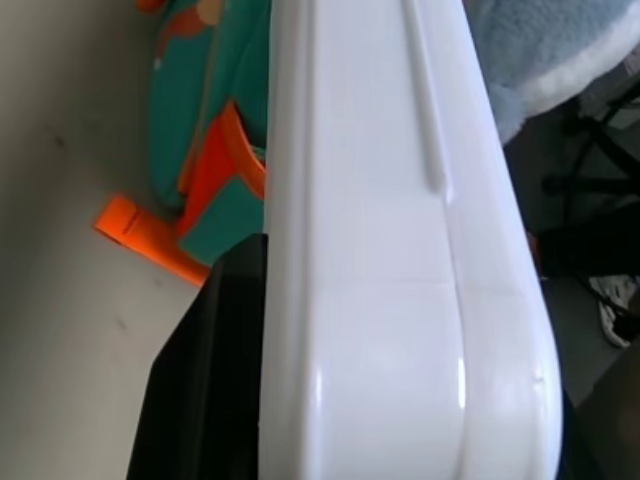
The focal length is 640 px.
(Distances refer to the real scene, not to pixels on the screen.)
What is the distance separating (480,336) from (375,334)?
0.041ft

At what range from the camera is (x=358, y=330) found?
74 millimetres

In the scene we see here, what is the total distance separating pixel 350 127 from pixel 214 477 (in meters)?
0.05

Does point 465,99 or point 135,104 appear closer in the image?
point 465,99

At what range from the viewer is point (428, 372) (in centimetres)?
7.2

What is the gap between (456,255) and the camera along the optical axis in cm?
8.1

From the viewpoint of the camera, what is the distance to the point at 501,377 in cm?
7.3

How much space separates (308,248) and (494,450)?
3.1 centimetres

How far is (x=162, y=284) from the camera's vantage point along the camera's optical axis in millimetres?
332

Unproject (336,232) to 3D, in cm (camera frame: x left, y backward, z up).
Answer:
(-0.2, -8.1, 0.1)

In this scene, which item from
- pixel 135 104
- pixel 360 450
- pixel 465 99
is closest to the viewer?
pixel 360 450

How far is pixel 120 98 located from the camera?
36.3cm

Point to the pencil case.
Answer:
(224, 185)

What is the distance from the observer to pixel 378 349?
7.3 cm

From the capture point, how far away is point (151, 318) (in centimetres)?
32.5

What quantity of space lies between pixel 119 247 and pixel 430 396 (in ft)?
0.93

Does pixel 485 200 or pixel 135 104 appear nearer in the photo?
pixel 485 200

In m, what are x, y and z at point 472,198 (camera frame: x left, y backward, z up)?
(-0.020, -0.087, 0.006)
